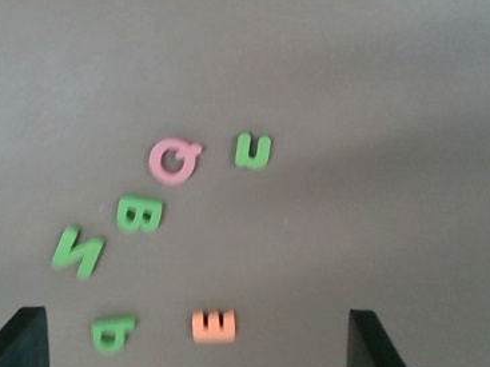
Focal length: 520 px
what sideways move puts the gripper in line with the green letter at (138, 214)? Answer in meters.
The lateral offset of the green letter at (138, 214) from the gripper fingertips is 0.057 meters left.
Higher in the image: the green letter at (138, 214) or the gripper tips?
The green letter at (138, 214) is higher in the image.
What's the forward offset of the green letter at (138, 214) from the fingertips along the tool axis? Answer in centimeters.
The along-axis distance from the fingertips to the green letter at (138, 214) works out to 21.3 centimeters.
